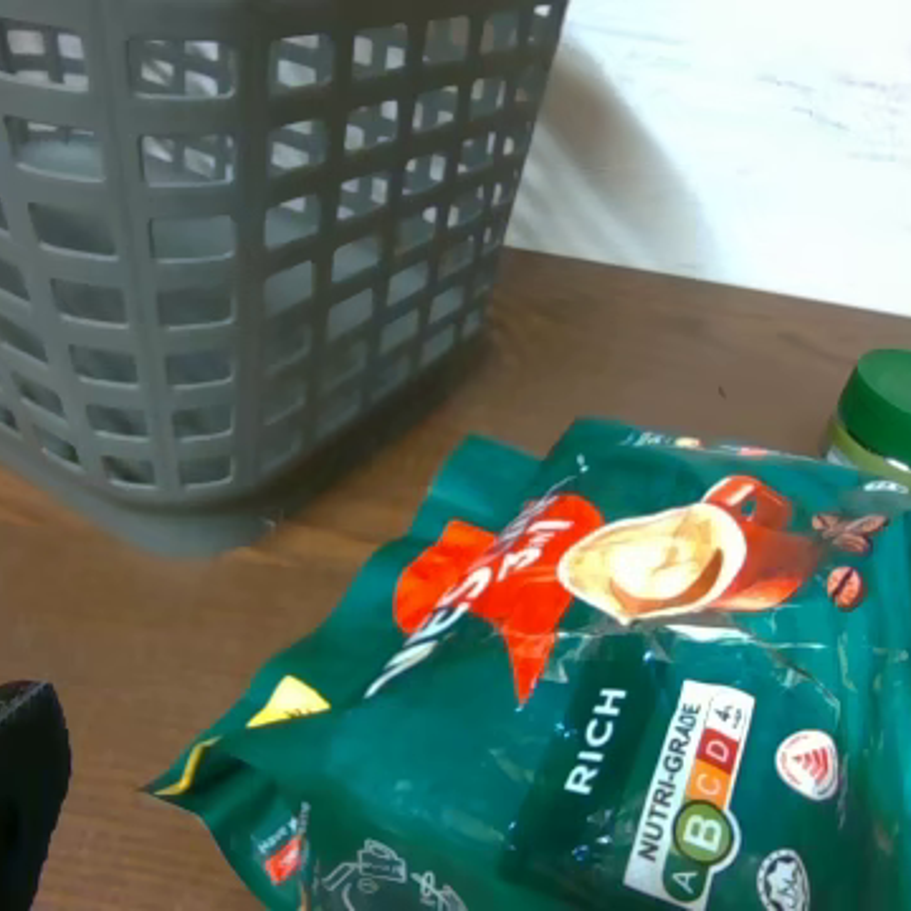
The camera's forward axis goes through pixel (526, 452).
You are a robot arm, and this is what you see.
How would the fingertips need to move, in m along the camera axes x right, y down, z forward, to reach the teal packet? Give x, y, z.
(0.014, 0.025, 0.088)
